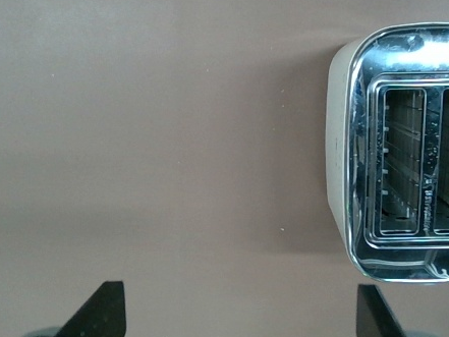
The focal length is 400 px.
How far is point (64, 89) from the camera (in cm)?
53.5
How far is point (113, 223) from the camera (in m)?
0.570
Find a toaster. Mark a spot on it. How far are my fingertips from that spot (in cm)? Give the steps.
Where the fingertips would meet: pixel (244, 292), depth ≈ 16.4 cm
Toaster: pixel (431, 154), depth ≈ 36.8 cm
Forward = object depth − fingertip depth = 36.8 − 16.4 = 20.4 cm
Right of the fingertips ≈ 16.1 cm
Down from the fingertips ≈ -5.5 cm
Distance = √(forward² + right² + down²) = √(20.4² + 16.1² + (-5.5)²) = 26.6 cm
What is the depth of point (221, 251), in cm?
57.6
